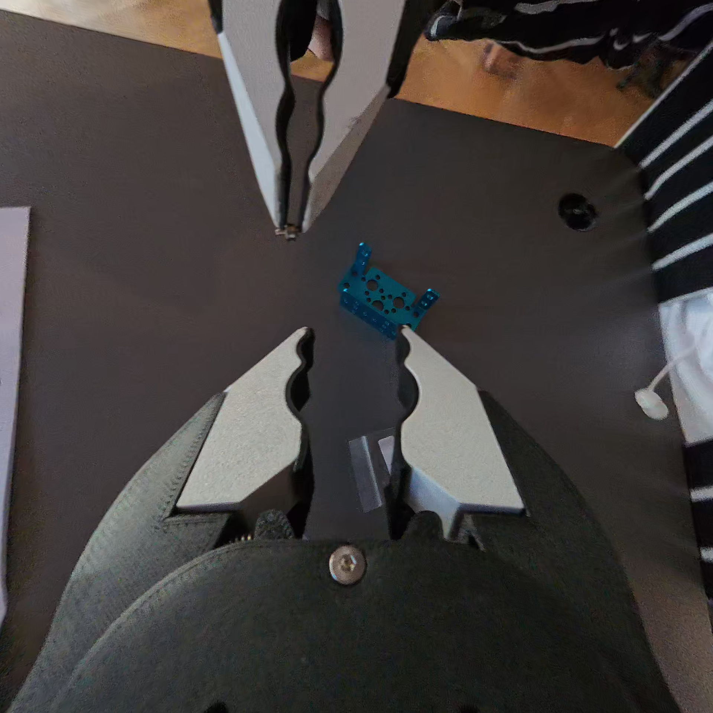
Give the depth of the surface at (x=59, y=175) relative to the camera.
0.185 m
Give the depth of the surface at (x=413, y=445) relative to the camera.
0.075 m
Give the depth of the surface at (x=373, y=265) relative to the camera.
0.205 m
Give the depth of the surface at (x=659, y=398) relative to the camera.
0.207 m
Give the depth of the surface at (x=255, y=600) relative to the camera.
0.046 m
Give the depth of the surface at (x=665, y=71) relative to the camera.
1.808 m
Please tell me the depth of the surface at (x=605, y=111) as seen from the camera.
1.815 m
